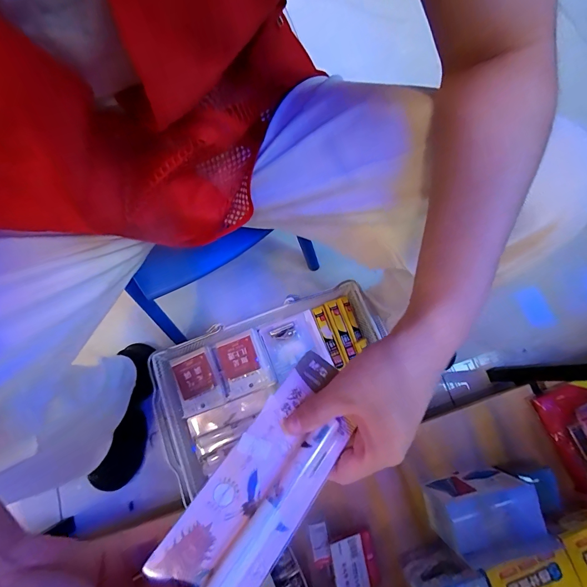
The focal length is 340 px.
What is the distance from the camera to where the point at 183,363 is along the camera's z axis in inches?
21.66

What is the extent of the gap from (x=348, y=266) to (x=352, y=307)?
0.178 metres

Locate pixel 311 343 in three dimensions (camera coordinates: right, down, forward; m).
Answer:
(0.032, 0.087, 0.593)

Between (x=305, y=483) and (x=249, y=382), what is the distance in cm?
34.4

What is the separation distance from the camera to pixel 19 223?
10.64 inches

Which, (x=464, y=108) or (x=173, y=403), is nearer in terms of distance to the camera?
(x=464, y=108)

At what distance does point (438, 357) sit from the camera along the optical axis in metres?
0.206

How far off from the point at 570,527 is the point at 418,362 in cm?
48.7

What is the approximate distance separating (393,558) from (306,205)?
545 mm

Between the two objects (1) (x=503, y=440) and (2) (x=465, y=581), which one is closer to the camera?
(2) (x=465, y=581)

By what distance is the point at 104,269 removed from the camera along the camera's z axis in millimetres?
372

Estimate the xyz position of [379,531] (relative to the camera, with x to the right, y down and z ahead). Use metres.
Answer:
(0.138, 0.380, 0.540)

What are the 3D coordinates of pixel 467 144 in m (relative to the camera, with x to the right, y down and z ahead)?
(0.120, -0.103, 0.232)

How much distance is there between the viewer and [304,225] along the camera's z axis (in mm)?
403

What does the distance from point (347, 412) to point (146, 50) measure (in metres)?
0.229

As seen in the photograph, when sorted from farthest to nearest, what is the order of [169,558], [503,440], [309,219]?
1. [503,440]
2. [309,219]
3. [169,558]

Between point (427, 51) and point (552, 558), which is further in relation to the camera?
point (552, 558)

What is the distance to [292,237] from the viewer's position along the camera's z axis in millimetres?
765

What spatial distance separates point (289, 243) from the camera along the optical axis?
769 millimetres

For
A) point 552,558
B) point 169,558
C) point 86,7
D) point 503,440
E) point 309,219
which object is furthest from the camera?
point 503,440

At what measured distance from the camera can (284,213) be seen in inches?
15.43

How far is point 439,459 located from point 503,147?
50.8 centimetres

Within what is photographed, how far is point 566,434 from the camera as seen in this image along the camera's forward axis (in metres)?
0.545
